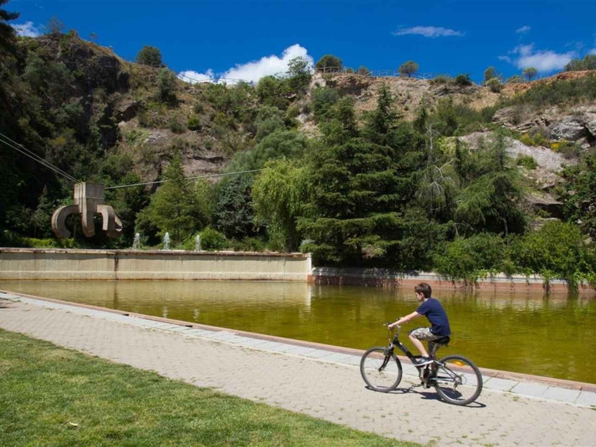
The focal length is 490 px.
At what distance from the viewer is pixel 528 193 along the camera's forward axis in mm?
37872

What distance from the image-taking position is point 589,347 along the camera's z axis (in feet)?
38.3

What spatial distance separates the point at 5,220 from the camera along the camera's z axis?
4068 centimetres

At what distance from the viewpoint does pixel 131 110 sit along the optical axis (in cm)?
7113

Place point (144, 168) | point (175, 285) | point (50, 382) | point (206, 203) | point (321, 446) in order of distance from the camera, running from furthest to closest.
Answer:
point (144, 168) → point (206, 203) → point (175, 285) → point (50, 382) → point (321, 446)

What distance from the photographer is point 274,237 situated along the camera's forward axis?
1541 inches

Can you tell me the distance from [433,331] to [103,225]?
28362 mm

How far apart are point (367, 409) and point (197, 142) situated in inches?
2576

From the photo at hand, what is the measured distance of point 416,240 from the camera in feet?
96.6

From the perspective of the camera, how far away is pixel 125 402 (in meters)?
5.77

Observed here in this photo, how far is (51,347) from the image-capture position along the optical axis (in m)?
8.86

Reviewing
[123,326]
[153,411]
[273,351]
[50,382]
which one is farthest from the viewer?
[123,326]

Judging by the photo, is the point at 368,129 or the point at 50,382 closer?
the point at 50,382

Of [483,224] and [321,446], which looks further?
[483,224]

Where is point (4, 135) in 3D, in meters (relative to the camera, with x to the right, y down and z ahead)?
(-23.49, -7.04, 40.46)

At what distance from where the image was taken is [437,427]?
17.9 feet

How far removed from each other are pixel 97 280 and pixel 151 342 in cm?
1915

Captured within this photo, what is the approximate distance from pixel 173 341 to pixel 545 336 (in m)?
9.81

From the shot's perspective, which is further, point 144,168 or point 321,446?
point 144,168

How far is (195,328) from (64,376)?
5.01m

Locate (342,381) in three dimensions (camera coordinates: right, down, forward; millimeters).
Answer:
(674, 2375, 7363)

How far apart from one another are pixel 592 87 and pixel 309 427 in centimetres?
7038

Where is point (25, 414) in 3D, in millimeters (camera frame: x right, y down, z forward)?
(-2790, 1960, 5164)
